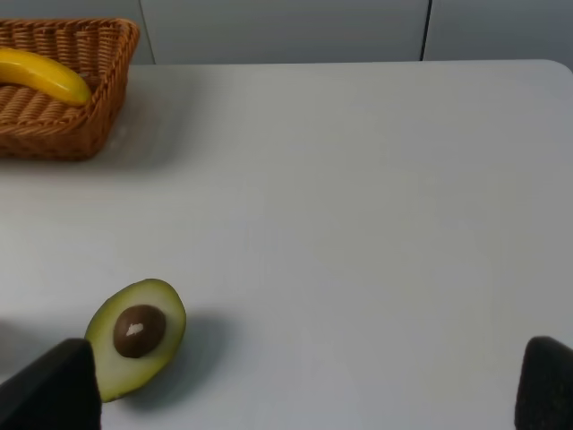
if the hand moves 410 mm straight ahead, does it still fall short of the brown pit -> no
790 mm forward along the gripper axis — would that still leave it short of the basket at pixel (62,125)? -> no
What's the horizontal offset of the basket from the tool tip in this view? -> 207 mm to the left
